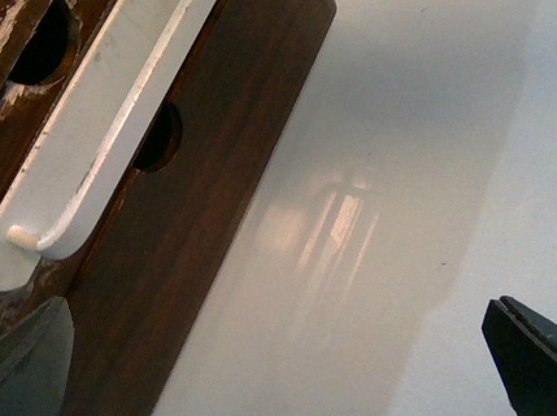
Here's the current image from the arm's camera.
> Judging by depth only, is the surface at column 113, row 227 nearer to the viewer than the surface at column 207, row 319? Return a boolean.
True
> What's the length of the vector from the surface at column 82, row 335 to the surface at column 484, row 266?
Best guess: 21.8 cm.
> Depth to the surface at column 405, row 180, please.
33.5 cm.
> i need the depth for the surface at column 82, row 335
Close to 25.0 cm.
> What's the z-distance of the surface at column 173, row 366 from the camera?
The depth is 33.7 cm.
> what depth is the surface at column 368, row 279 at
It's 31.9 cm away.
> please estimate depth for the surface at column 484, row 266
29.7 cm or so.
